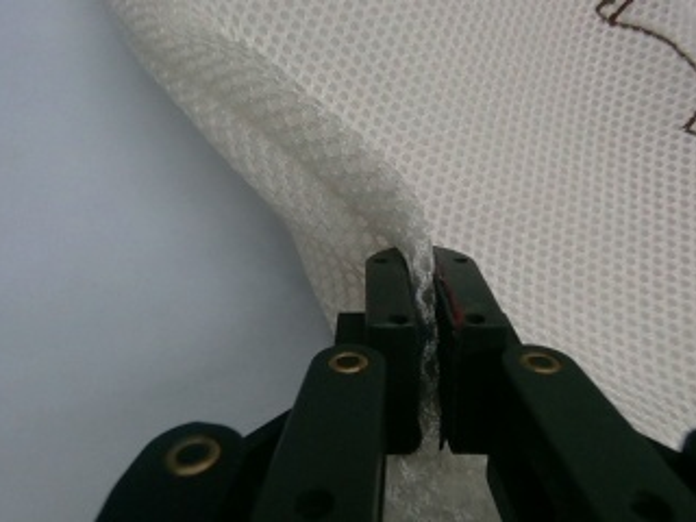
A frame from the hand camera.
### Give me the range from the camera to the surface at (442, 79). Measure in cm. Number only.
18.0

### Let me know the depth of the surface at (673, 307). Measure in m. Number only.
0.161

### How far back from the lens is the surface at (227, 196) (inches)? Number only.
5.9

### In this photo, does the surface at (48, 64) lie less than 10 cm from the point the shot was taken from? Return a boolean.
false

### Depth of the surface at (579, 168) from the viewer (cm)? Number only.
17.7

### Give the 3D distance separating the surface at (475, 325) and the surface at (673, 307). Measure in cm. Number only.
12.5

